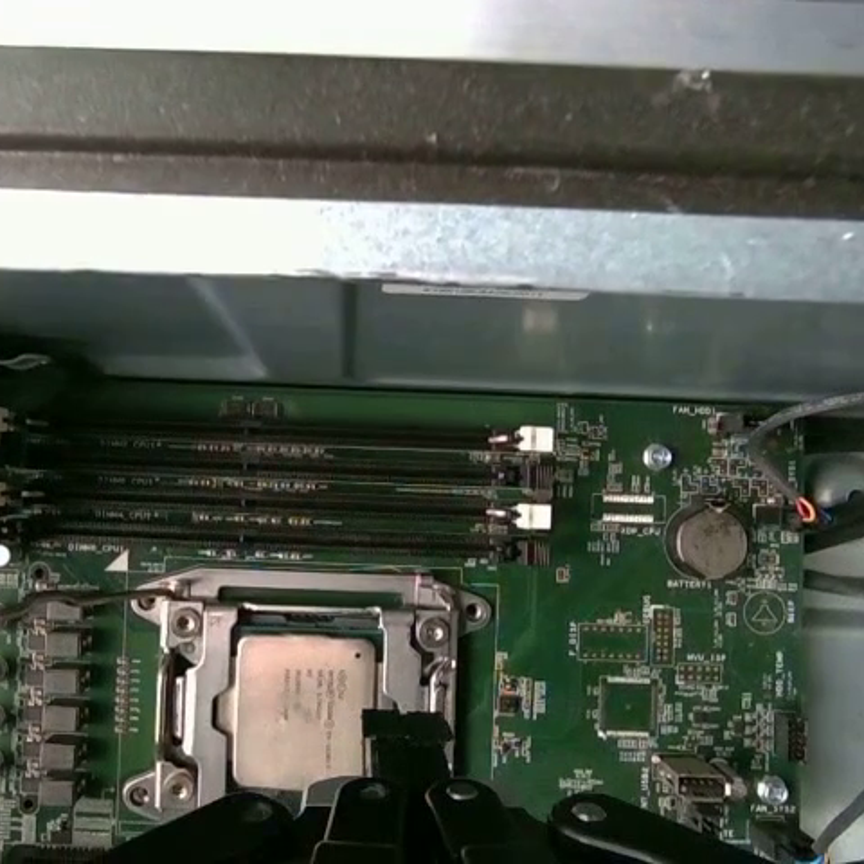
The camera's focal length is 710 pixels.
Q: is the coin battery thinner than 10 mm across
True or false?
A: False.
